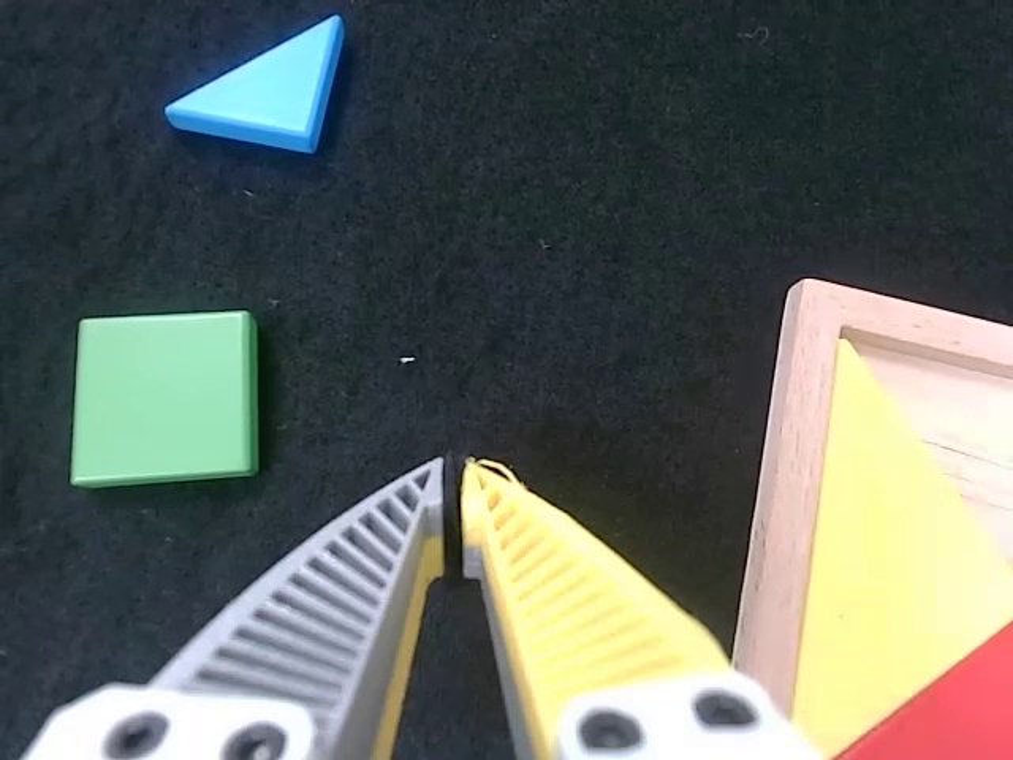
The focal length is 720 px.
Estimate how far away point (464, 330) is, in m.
0.167
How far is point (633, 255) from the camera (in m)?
0.174
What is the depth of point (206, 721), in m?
0.072
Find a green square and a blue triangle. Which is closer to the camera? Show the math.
Green square: at (166, 398), depth: about 15.1 cm
Blue triangle: at (271, 94), depth: about 17.1 cm
Comparison: 15.1 < 17.1
Closer to the camera: green square
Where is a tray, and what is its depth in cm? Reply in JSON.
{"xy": [779, 493], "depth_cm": 16.1}
